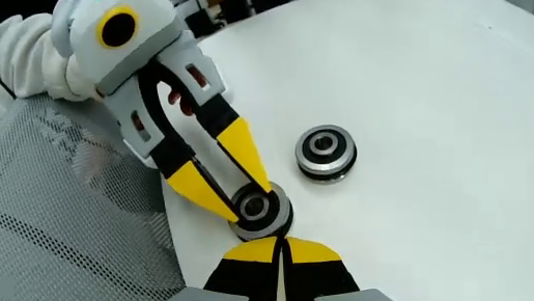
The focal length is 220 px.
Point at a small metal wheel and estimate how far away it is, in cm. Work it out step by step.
Location: (327, 152)
Edge pixels: (296, 153), (356, 153)
Span in pixels = 356 - 296 = 60 px
Physical span ≈ 4.2 cm
Depth = focal length × physical span / span in pixels = 220 × 4.2 / 60 = 15.4 cm
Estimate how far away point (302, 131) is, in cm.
19.2
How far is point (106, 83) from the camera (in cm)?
11.3
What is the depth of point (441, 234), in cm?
9.8
